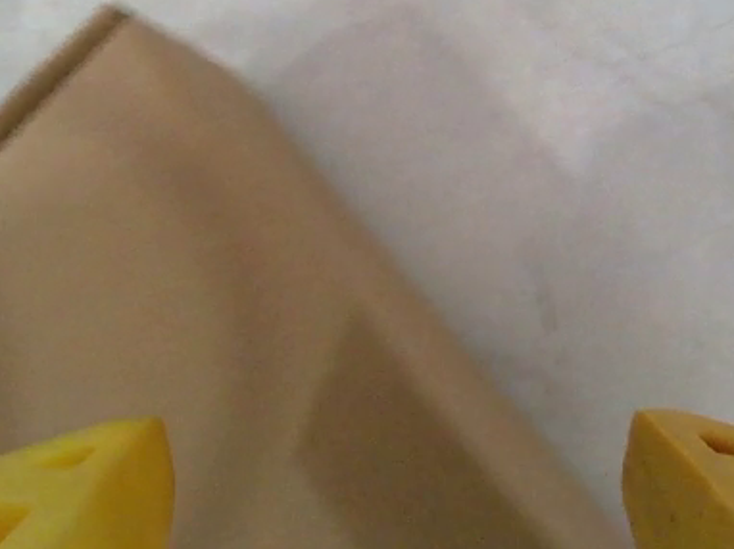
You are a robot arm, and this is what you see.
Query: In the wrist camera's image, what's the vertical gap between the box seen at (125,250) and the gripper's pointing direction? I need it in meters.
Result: Up 0.002 m.
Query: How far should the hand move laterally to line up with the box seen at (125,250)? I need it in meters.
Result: Left 0.047 m.
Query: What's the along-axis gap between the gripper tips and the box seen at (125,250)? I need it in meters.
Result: 0.044 m.
